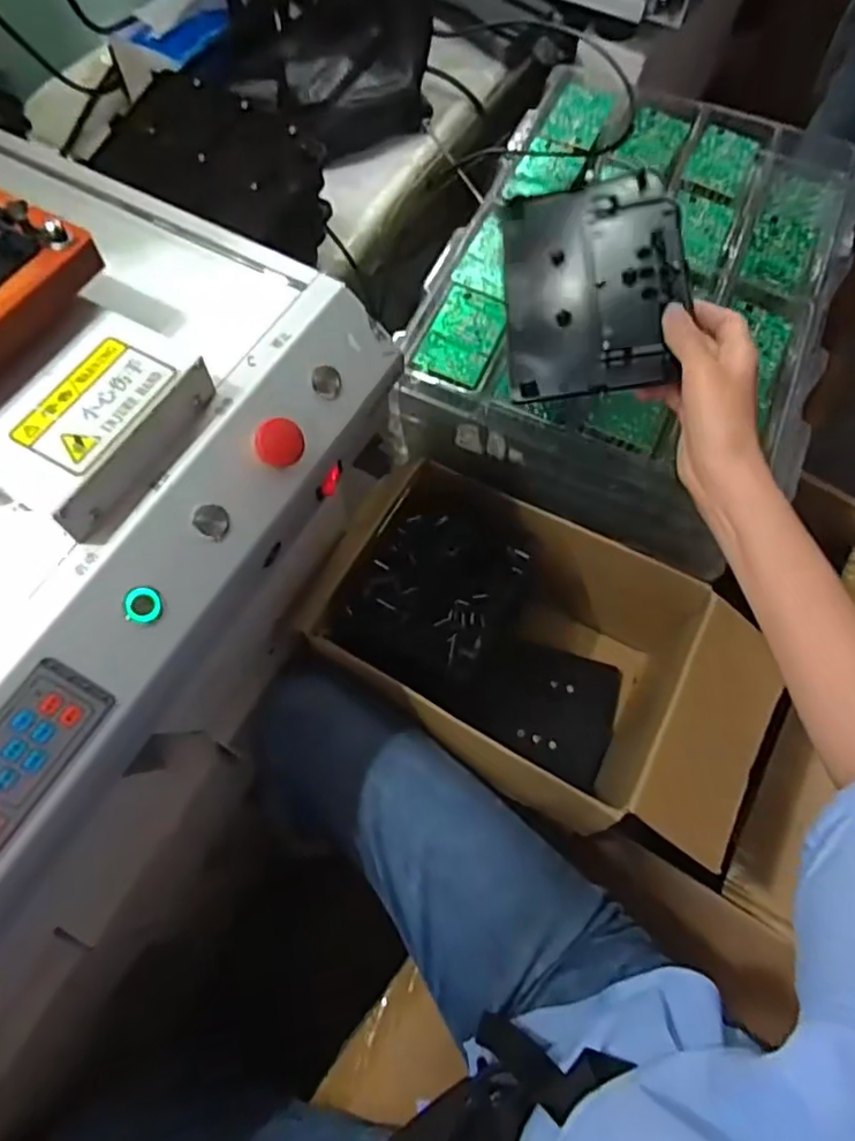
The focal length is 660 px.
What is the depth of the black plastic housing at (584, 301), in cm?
51.6
